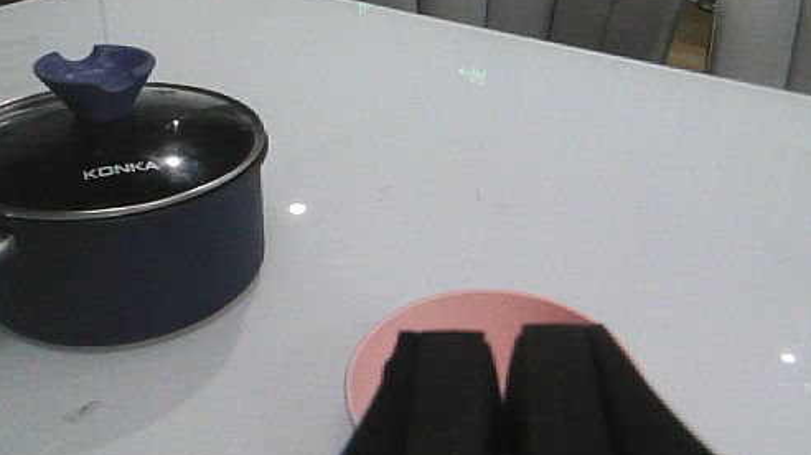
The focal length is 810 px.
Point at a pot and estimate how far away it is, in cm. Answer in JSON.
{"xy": [112, 213], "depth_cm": 40.5}
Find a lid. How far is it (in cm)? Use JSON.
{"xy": [35, 159], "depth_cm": 43.7}
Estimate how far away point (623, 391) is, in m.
0.100
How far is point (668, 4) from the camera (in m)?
1.280
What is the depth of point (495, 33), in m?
0.993
